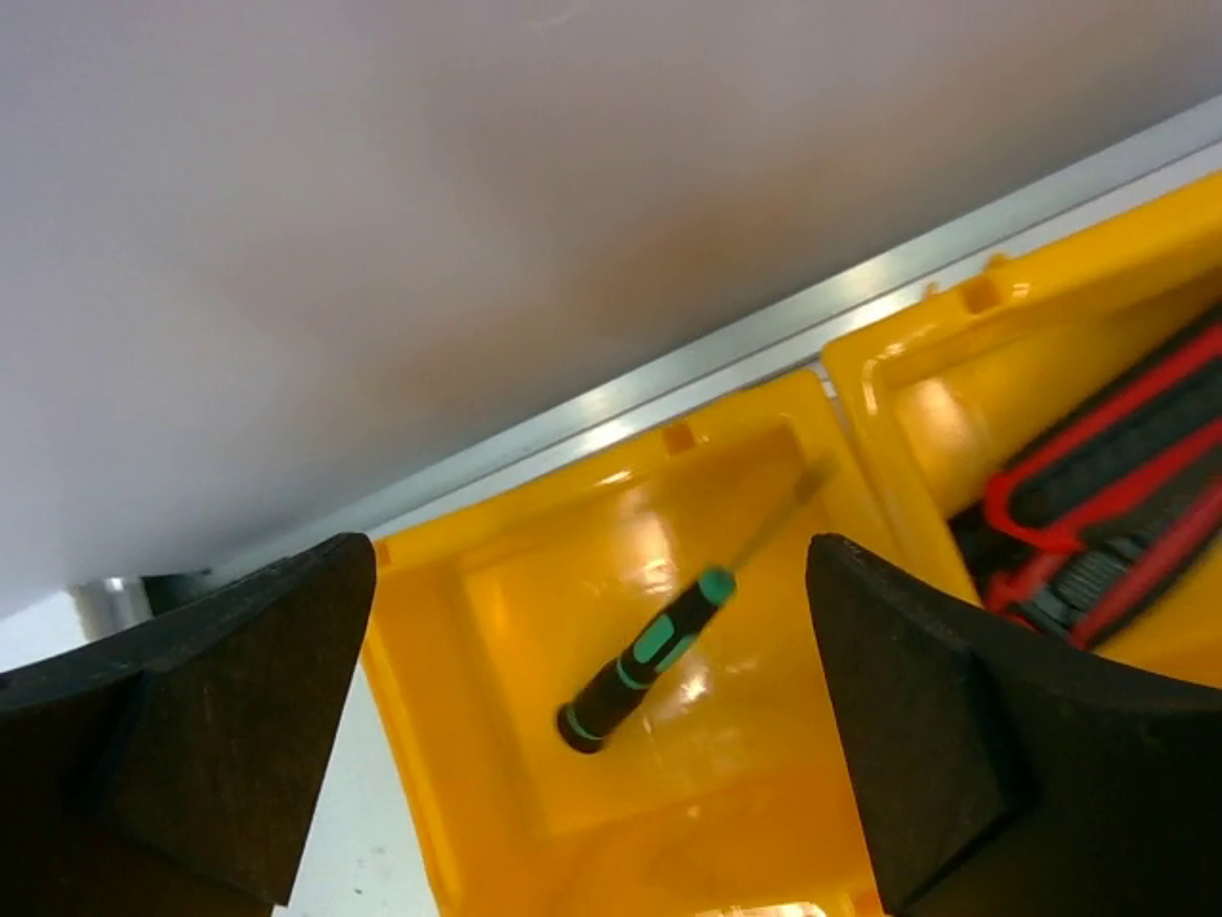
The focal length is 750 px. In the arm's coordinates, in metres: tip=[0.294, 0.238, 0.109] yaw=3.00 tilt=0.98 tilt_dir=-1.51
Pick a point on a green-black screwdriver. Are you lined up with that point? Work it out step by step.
Green-black screwdriver: pixel (644, 660)
Spot straight below the gripper: (692, 535)
Offset right in the image ≈ -0.013 m
Offset up in the image ≈ -0.038 m
Image right, in the arm's axes = (cos(yaw), sin(yaw)) = (cos(3.00), sin(3.00)) = (-0.990, 0.141)
Image up, in the arm's axes = (-sin(yaw), cos(yaw)) = (-0.141, -0.990)
Move = offset right × image right + offset up × image up = -0.013 × (-0.990, 0.141) + (-0.038) × (-0.141, -0.990) = (0.018, 0.036) m
New position = tip + move = (0.294, 0.238) + (0.018, 0.036) = (0.312, 0.274) m
Length of the move = √(0.018² + 0.036²) = 0.040 m
Lined up (within 0.02 m)? 0.040 ≥ 0.02, so no
